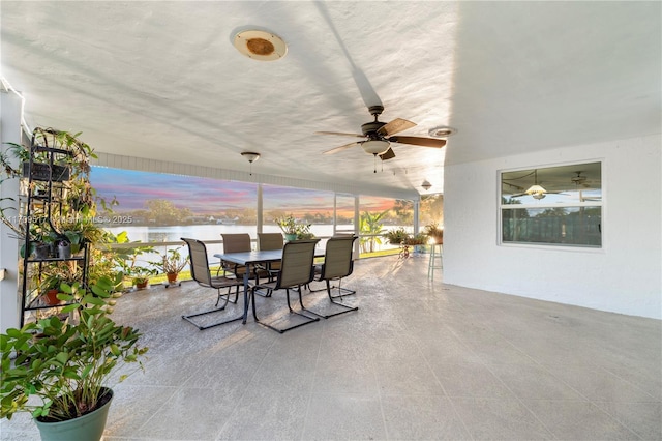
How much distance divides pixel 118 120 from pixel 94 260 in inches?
64.0

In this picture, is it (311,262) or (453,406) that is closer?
(453,406)

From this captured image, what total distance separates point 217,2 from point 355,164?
4.38m

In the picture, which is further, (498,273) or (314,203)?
(314,203)

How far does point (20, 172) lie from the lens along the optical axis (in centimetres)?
249

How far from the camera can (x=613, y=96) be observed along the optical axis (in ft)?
8.66

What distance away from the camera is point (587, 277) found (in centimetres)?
425

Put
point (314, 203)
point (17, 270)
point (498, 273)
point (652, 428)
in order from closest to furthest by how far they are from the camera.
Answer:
point (652, 428) < point (17, 270) < point (498, 273) < point (314, 203)

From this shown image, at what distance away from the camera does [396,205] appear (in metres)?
11.5

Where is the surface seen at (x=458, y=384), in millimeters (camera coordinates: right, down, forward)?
(984, 1262, 2223)

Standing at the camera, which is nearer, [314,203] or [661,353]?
[661,353]

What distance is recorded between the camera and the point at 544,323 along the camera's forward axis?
3.58 metres

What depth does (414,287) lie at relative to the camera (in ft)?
18.2

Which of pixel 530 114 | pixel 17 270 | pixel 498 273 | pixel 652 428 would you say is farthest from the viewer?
pixel 498 273

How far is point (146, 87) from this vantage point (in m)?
2.53

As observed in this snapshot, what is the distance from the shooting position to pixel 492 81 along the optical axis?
2.36 metres

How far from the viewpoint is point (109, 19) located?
167 cm

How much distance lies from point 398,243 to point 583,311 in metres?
5.65

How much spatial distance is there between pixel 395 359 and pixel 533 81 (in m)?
2.62

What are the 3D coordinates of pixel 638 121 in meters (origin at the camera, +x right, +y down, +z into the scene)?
(3.50, -1.12, 3.29)

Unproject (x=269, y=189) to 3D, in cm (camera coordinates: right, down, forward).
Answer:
(-155, -77, 728)

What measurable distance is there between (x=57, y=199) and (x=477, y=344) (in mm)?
4391

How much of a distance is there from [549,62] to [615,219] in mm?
3302
